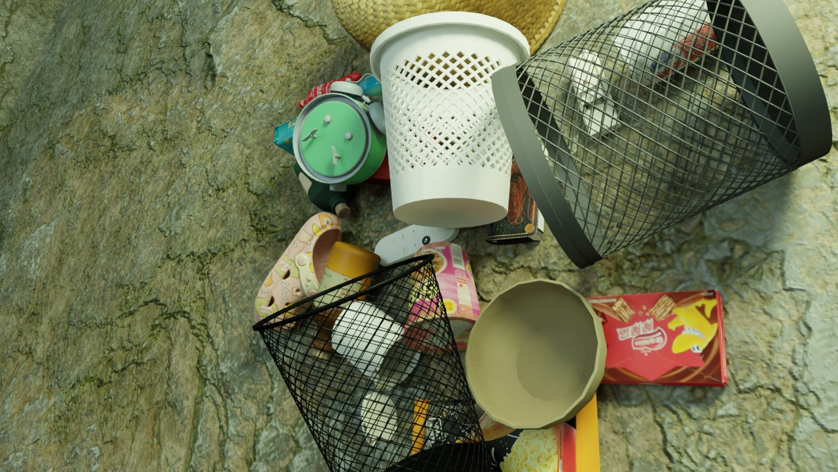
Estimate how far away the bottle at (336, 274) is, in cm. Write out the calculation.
Edges: (358, 247), (319, 350)
Real span across the view ≈ 15.1 cm
Apparent span = √((358 - 319)² + (350 - 247)²) = 110 px
Focal length ≈ 600 px
Distance from the camera = focal length × real span / apparent span = 600 × 15.1 / 110 = 82.4 cm
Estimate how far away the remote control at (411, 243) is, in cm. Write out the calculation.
Edges: (380, 260), (458, 229)
Real span across the view ≈ 11.5 cm
Apparent span = √((458 - 380)² + (260 - 229)²) = 84 px
Distance from the camera = focal length × real span / apparent span = 600 × 11.5 / 84 = 82.1 cm
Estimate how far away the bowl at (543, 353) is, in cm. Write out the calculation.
Edges: (537, 278), (536, 428)
Real span across the view ≈ 15.3 cm
Apparent span = √((537 - 536)² + (428 - 278)²) = 150 px
Distance from the camera = focal length × real span / apparent span = 600 × 15.3 / 150 = 61.2 cm
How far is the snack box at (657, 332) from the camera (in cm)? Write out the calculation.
Edges: (588, 301), (722, 301)
Real span across the view ≈ 13.2 cm
Apparent span = 722 - 588 = 134 px
Distance from the camera = focal length × real span / apparent span = 600 × 13.2 / 134 = 59.1 cm
